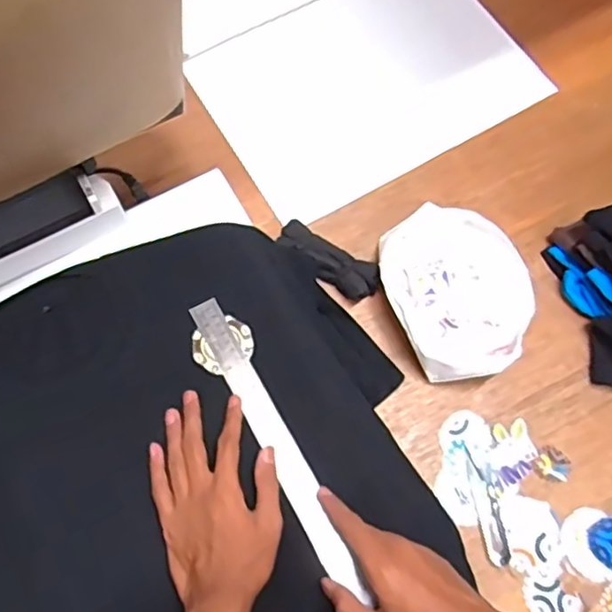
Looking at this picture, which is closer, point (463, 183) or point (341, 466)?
point (341, 466)

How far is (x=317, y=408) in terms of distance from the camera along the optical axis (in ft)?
1.984

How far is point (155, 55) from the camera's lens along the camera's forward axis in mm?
543

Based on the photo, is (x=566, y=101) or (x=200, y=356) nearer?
(x=200, y=356)

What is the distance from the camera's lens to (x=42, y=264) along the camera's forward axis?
2.107ft

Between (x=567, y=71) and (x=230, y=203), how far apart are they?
0.524 m

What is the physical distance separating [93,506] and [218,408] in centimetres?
18.1

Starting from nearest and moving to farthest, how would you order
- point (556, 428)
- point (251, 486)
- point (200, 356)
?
point (251, 486)
point (200, 356)
point (556, 428)

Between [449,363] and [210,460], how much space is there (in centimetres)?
28.1

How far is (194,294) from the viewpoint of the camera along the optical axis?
2.202 ft

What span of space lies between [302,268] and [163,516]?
305 mm

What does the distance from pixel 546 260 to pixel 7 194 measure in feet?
2.011

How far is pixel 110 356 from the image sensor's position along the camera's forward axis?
66.7 centimetres

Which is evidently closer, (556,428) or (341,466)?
(341,466)

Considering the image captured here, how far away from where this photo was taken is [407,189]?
799 mm

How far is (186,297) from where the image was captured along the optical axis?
67.2 centimetres

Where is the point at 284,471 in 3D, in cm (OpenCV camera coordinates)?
(-2.0, 15.1, 58.1)

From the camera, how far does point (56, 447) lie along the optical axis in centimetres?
64.3

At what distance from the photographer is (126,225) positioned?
0.673 meters

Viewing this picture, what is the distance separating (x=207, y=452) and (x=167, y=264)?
0.209m

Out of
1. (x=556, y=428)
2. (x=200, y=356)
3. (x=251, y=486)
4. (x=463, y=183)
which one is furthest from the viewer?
(x=463, y=183)

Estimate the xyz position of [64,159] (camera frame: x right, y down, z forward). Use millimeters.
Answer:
(-244, -147, 624)

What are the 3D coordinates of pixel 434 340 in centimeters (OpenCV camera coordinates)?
(14.4, 3.9, 72.2)
